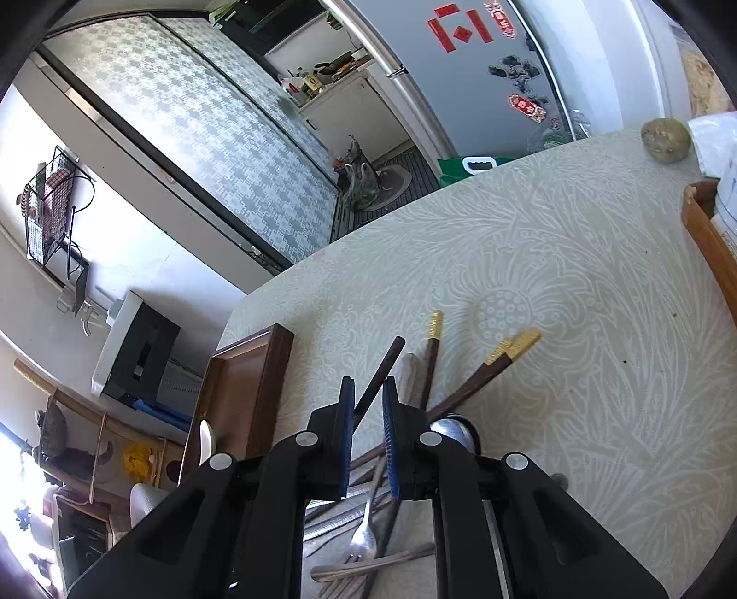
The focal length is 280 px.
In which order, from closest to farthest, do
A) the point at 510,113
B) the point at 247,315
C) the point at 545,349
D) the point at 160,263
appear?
the point at 545,349 → the point at 247,315 → the point at 510,113 → the point at 160,263

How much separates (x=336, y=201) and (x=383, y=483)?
169.1cm

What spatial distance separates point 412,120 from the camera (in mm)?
937

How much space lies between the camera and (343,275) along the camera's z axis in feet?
1.112

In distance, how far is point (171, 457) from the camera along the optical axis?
0.916 meters

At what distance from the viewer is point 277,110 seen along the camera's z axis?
1441mm

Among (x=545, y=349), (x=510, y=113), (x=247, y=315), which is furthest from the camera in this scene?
(x=510, y=113)

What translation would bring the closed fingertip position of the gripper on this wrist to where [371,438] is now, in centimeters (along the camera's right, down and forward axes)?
(0.2, 5.9, 6.9)

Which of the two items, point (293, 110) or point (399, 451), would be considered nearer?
point (399, 451)

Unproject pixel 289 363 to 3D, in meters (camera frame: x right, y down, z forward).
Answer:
(-0.089, 0.060, 0.311)

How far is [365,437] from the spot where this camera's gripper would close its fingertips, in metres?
0.094

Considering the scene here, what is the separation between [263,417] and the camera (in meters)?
0.261

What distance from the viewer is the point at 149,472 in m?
0.857

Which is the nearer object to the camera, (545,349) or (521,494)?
(521,494)

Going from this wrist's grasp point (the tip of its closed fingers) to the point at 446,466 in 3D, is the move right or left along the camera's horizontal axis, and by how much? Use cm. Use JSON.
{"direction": "right", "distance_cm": 2.1}

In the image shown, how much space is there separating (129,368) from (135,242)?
433 mm

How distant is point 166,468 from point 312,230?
1.325m

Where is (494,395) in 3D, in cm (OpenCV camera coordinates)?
(8.0, 5.4, 16.1)

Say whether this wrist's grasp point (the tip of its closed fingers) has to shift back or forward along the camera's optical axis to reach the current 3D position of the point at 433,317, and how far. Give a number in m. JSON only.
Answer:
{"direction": "forward", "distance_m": 0.075}

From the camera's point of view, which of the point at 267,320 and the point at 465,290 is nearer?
the point at 465,290

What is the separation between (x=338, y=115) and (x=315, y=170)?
50.8 centimetres

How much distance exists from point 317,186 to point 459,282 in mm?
1513

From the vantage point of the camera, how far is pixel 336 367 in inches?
10.32

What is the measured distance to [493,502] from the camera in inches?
2.52

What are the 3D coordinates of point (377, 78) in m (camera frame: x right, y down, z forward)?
(0.039, -0.878, 0.803)

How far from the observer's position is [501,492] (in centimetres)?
6.2

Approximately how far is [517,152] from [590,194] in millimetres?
618
